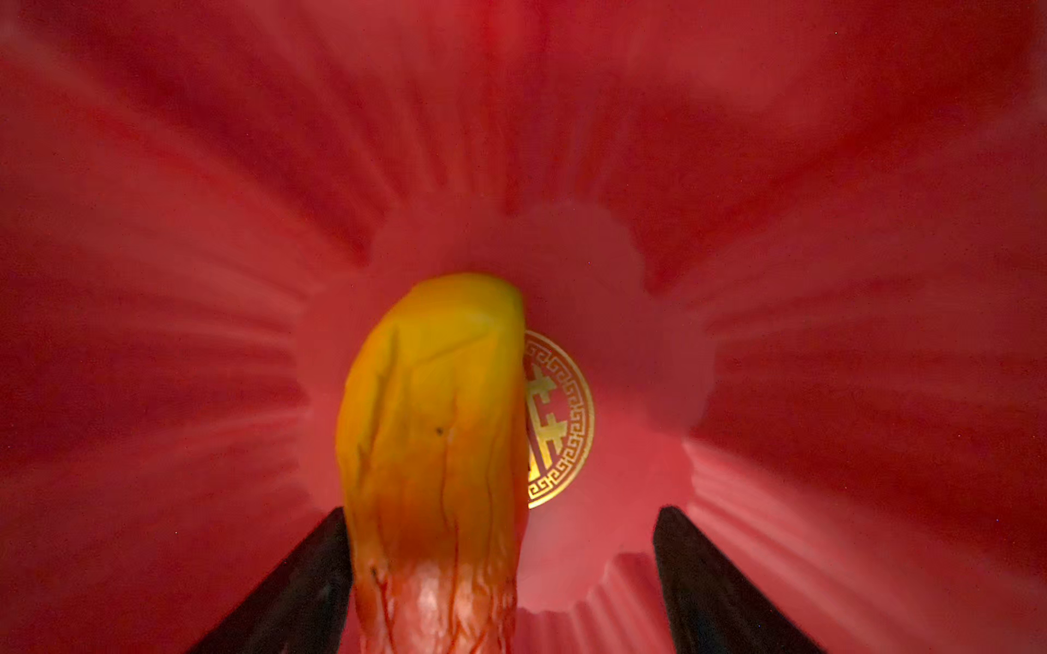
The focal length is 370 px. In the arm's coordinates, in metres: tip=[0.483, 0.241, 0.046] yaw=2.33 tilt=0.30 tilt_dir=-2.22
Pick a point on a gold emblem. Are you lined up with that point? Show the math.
Gold emblem: at (561, 416)
Where the gripper would land: (506, 526)
Gap right in the picture ≈ 0.016 m
Gap up in the picture ≈ 0.017 m
Picture right, in the arm's axes = (cos(yaw), sin(yaw)) = (cos(2.33), sin(2.33)) = (-0.688, 0.725)
Picture up, in the arm's axes = (-sin(yaw), cos(yaw)) = (-0.725, -0.688)
Move = gap right * picture right + gap up * picture up = 0.016 * (-0.688, 0.725) + 0.017 * (-0.725, -0.688) = (-0.023, 0.000) m
Goal = tip + move = (0.483, 0.241) + (-0.023, 0.000) = (0.460, 0.241) m
Distance to move = sqrt((-0.023)^2 + 0.000^2) = 0.023 m
Lined up (within 0.02 m)? 0.023 >= 0.02, so no
